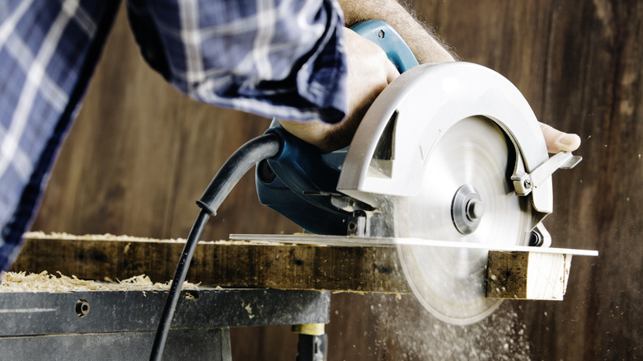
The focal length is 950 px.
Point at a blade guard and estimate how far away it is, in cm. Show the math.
Location: (429, 121)
Edge pixels: (347, 152), (528, 106)
Apparent size = √((528 - 347)² + (152 - 106)²) = 187 px
Physical size ≈ 14.7 cm
Distance = focal length × physical size / apparent size = 950 × 14.7 / 187 = 74.7 cm
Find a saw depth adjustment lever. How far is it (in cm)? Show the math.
Location: (542, 171)
Edge pixels: (513, 185), (581, 157)
Apparent size = √((581 - 513)² + (185 - 157)²) = 74 px
Physical size ≈ 6.6 cm
Distance = focal length × physical size / apparent size = 950 × 6.6 / 74 = 84.7 cm
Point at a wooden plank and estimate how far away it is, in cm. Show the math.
Location: (217, 262)
Edge pixels: (22, 252), (401, 272)
Apparent size = √((401 - 22)² + (272 - 252)²) = 380 px
Physical size ≈ 36.1 cm
Distance = focal length × physical size / apparent size = 950 × 36.1 / 380 = 90.2 cm
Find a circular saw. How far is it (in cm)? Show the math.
Location: (427, 177)
Edge pixels: (256, 167), (573, 165)
Apparent size = √((573 - 256)² + (167 - 165)²) = 317 px
Physical size ≈ 26.0 cm
Distance = focal length × physical size / apparent size = 950 × 26.0 / 317 = 77.9 cm
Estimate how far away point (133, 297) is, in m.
0.769
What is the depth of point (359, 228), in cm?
74.1
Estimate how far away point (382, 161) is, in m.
0.733
